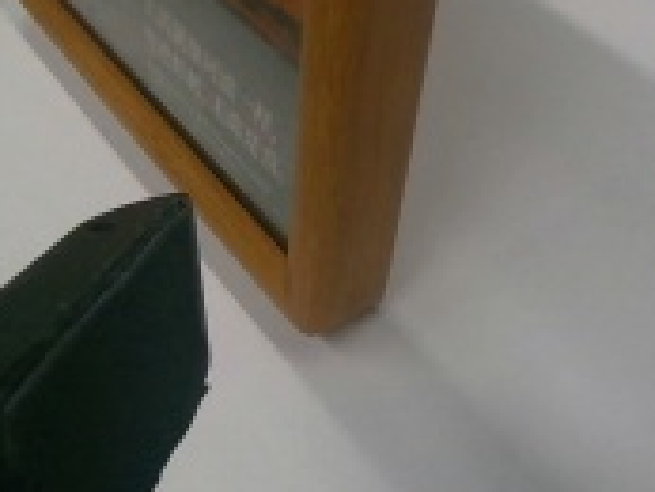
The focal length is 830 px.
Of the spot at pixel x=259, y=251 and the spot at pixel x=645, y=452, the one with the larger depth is the spot at pixel x=259, y=251.
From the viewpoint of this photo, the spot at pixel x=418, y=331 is 19.6 cm away.
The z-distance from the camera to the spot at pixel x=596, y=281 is 18.8 cm.
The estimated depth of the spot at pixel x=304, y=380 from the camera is 19.9 cm.
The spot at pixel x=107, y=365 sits 7.8 cm from the camera.
